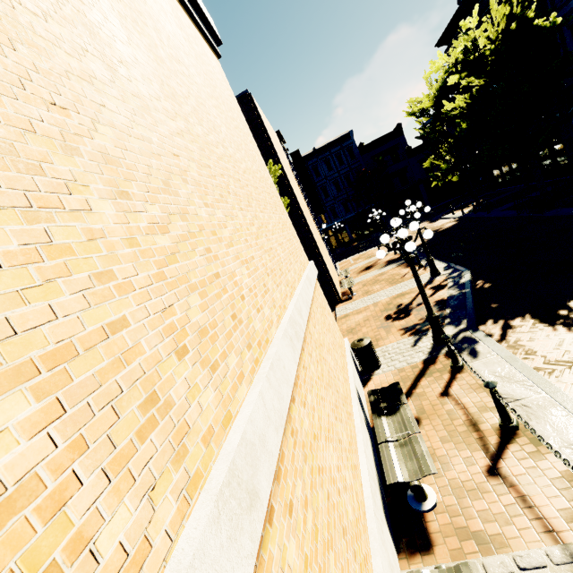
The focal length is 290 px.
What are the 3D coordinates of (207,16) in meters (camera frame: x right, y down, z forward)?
(-1.87, -6.39, 6.78)

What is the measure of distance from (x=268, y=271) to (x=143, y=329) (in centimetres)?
256

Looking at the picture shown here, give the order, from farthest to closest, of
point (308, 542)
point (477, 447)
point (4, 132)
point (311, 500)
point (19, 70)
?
point (477, 447) → point (311, 500) → point (308, 542) → point (19, 70) → point (4, 132)

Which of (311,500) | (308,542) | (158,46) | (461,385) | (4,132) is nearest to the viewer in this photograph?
(4,132)

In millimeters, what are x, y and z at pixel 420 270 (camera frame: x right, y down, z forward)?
(7001, -819, 14984)

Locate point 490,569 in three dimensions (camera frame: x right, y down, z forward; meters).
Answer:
(2.34, 3.25, 3.29)

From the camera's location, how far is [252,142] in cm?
727

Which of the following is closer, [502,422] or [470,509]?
[470,509]

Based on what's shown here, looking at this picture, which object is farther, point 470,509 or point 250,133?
point 250,133

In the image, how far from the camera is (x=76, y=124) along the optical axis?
152 centimetres

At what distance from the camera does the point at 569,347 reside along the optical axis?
600cm

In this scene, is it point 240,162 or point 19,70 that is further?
point 240,162

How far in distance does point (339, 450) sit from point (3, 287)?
12.5 ft

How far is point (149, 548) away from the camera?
1.01m

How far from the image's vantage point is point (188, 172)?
2.67 m

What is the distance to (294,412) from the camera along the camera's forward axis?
275 cm

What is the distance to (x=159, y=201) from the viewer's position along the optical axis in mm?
1992

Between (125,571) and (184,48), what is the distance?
19.7 feet

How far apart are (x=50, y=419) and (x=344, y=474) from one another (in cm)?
346

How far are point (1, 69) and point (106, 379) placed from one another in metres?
1.39

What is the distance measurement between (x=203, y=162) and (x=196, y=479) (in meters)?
2.98

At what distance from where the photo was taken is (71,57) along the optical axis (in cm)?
171

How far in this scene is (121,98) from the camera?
207 cm
